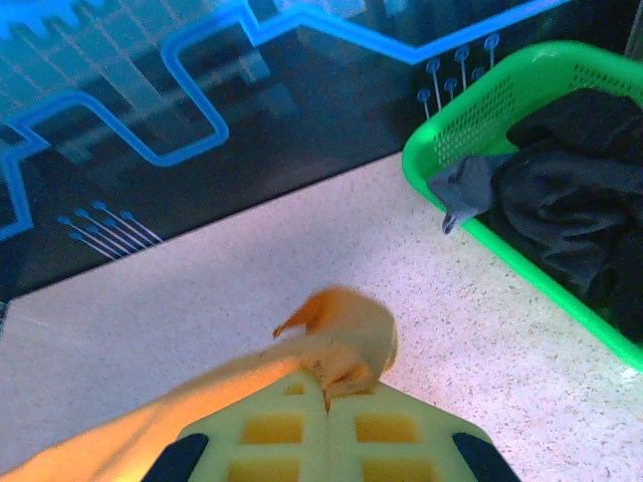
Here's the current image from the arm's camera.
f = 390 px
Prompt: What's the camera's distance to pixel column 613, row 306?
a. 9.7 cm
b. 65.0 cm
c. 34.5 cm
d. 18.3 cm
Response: c. 34.5 cm

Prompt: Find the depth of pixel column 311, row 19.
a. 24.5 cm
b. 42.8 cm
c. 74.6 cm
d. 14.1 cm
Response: b. 42.8 cm

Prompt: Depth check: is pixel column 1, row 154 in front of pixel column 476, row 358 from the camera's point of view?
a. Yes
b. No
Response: b. No

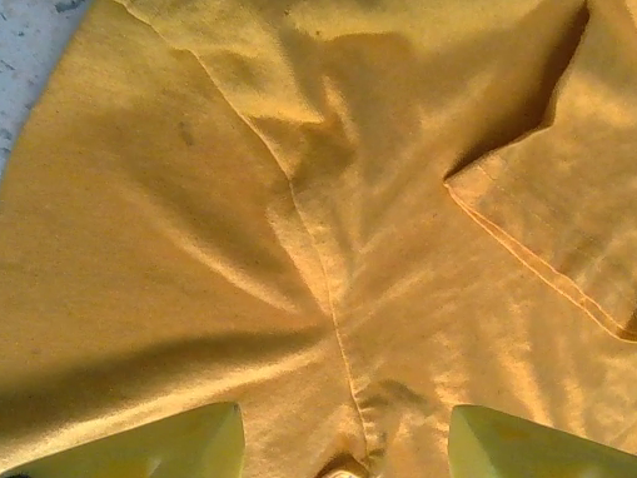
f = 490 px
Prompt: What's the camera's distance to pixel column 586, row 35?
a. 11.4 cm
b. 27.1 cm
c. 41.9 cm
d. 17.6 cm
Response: d. 17.6 cm

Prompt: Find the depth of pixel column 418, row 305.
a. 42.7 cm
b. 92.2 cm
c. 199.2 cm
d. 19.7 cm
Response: d. 19.7 cm

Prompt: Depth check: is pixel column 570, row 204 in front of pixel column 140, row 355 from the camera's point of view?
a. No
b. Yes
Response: a. No

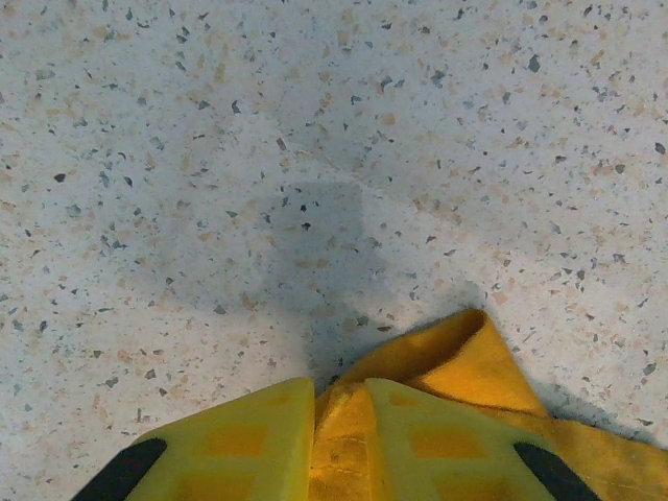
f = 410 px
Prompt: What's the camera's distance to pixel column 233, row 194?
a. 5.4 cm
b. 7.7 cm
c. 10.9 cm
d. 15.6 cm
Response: c. 10.9 cm

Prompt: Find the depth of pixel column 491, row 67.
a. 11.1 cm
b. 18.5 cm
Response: a. 11.1 cm

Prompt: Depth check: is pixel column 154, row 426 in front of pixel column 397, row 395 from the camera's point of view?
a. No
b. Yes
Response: a. No

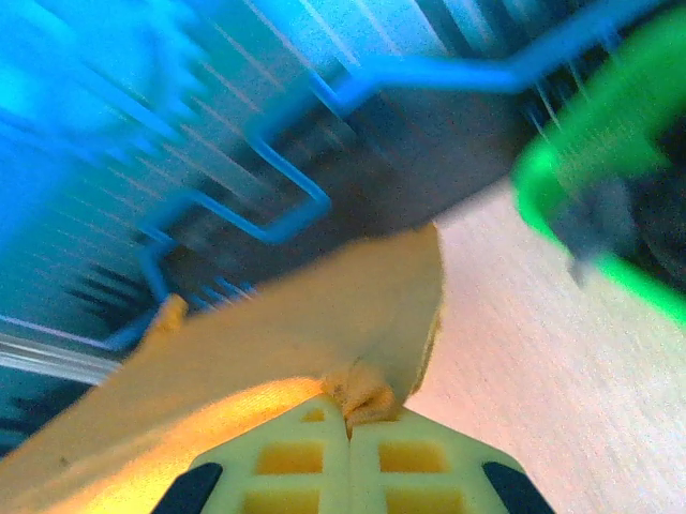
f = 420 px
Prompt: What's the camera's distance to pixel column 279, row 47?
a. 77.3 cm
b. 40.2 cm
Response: b. 40.2 cm

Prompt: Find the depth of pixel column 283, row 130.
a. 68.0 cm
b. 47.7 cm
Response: b. 47.7 cm

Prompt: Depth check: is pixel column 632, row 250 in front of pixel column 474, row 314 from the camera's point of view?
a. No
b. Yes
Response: b. Yes

